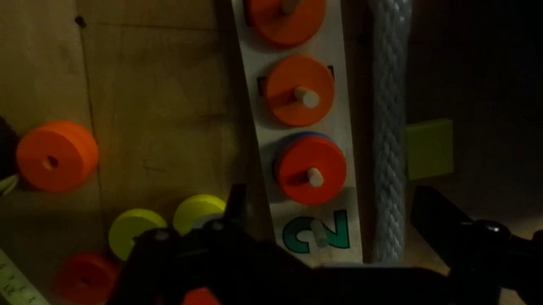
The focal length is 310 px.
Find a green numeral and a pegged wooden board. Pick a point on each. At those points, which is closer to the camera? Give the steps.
Green numeral: at (290, 237), depth ~ 19.6 cm
Pegged wooden board: at (270, 132), depth ~ 17.4 cm
Compare the depths: 17.4 < 19.6
Closer: pegged wooden board
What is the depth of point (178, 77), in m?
0.172
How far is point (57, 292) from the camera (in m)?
0.211
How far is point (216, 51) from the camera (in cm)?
16.8
